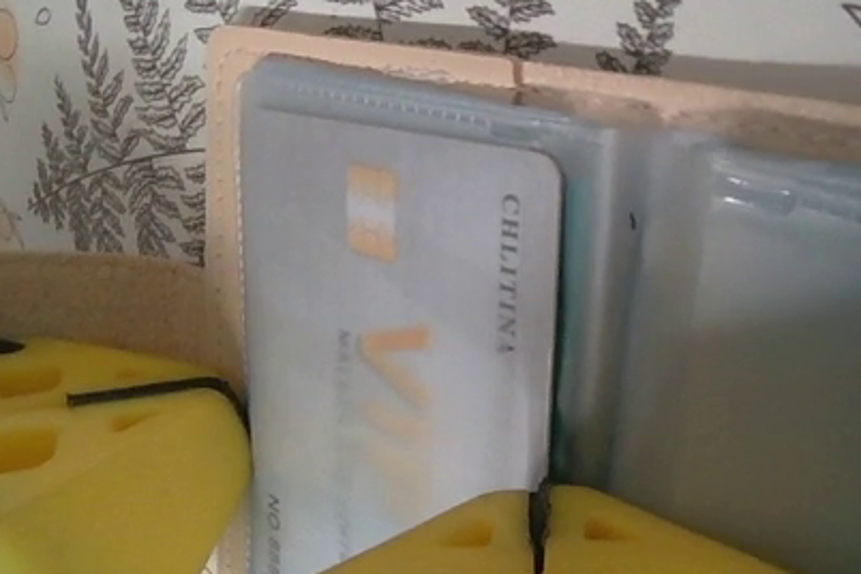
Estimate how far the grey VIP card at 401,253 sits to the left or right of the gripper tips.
Left 1.6 centimeters.

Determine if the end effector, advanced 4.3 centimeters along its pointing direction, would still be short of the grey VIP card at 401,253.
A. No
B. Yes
A

